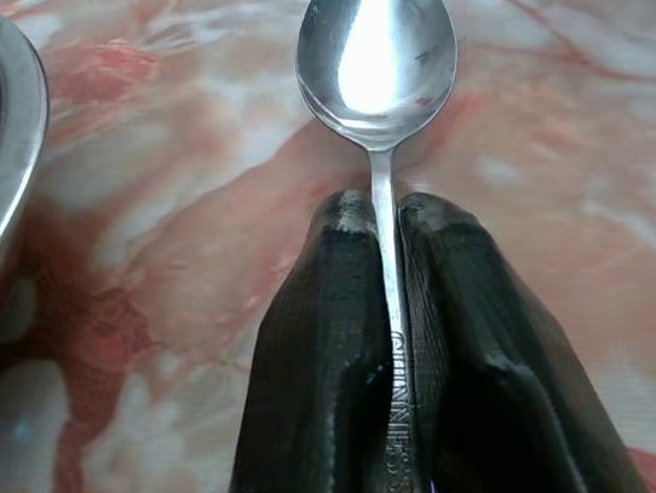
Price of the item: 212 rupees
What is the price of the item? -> 212 rupees
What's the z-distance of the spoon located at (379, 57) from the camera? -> Looks like 12.1 cm.
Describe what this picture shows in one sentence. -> Two black gripper fingers hold a shiny metal spoon by its handle above a red, pink and white marbled surface, with the edge of a round grey metallic object at the left.
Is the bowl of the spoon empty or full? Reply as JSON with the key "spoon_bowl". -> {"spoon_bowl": "empty"}
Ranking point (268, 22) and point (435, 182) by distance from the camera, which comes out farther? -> Point (268, 22) sits farther back.
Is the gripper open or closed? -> Closed on the handle
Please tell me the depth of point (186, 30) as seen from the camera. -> About 17.7 cm.
